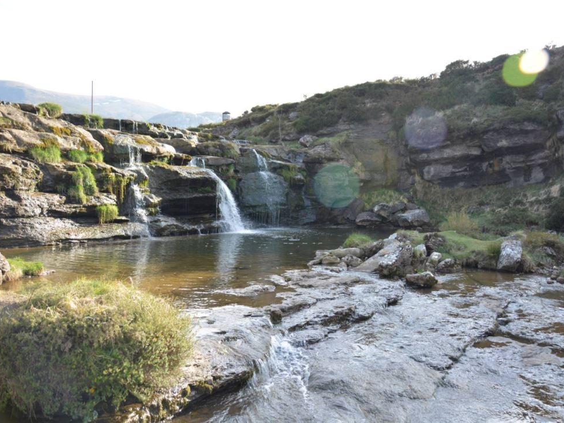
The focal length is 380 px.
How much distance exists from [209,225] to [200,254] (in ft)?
35.7

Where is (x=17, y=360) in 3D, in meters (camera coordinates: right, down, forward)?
(-2.81, 1.59, 4.09)

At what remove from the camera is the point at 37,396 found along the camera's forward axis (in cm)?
407

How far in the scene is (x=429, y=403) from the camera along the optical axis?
5144 millimetres

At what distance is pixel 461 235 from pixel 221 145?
22.0m

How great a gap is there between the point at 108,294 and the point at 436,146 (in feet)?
116

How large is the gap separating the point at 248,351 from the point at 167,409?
1627mm

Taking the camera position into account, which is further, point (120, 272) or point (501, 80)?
point (501, 80)

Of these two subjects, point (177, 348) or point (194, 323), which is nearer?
point (177, 348)

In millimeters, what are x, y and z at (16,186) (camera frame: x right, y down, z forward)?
(-14048, -1308, 20402)

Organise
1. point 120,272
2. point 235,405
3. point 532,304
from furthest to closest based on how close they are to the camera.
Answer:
point 120,272
point 532,304
point 235,405

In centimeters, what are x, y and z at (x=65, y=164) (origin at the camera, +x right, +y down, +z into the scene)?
(-1272, -275, 2253)

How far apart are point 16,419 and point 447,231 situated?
18.7 m

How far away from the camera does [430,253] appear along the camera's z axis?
1584 cm

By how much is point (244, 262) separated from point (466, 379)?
35.8 ft

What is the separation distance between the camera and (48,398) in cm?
407

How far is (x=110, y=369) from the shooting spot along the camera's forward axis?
13.7 feet

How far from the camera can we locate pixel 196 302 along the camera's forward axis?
9.41 meters

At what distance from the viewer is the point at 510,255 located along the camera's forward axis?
13.8m

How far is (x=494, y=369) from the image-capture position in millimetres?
6162

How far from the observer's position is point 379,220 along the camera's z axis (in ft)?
107

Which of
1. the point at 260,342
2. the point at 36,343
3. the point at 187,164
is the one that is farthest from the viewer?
the point at 187,164

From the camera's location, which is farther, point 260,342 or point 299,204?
point 299,204
